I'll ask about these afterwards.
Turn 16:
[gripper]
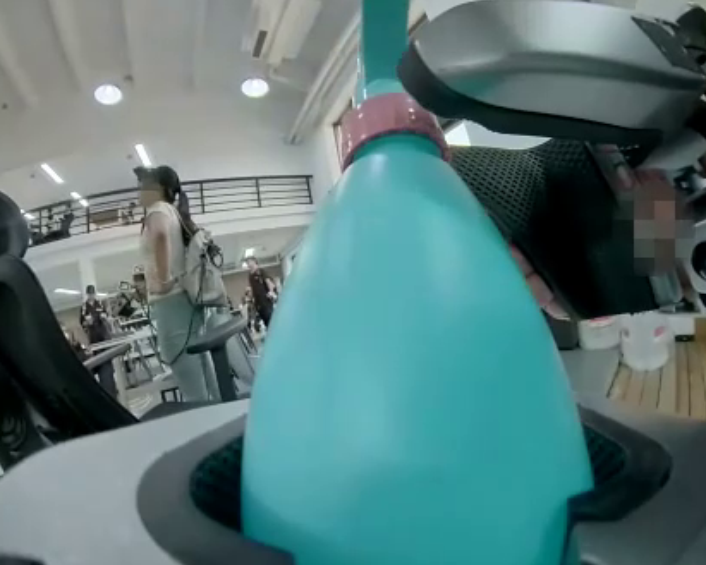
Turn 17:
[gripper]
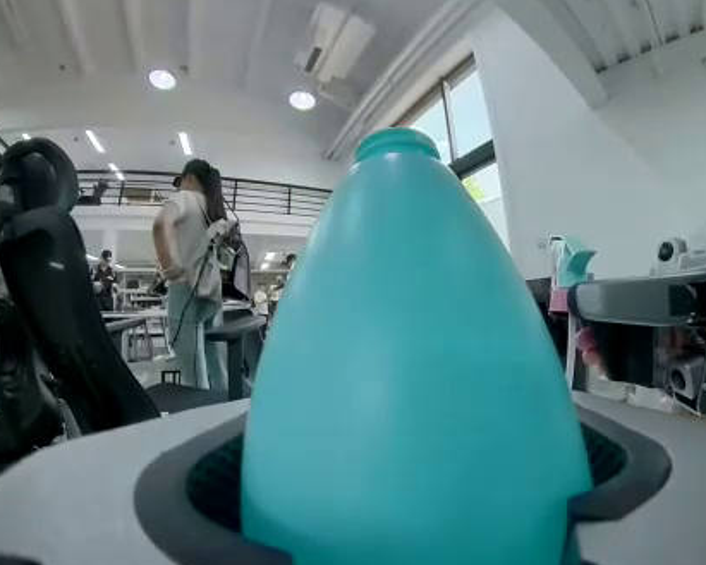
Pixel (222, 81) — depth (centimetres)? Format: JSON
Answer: {"value_cm": 464}
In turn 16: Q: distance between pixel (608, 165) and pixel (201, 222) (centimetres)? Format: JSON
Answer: {"value_cm": 601}
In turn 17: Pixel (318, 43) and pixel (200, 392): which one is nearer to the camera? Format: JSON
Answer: {"value": "pixel (200, 392)"}
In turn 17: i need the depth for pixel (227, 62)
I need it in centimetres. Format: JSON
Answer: {"value_cm": 418}
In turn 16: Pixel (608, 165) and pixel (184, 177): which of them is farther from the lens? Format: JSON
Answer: {"value": "pixel (184, 177)"}
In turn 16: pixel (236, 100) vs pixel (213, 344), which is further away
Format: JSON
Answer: {"value": "pixel (236, 100)"}
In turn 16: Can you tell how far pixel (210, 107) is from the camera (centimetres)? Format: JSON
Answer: {"value_cm": 485}
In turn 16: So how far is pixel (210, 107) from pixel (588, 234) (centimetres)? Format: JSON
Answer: {"value_cm": 689}
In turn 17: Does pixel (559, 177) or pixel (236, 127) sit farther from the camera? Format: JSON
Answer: {"value": "pixel (236, 127)"}
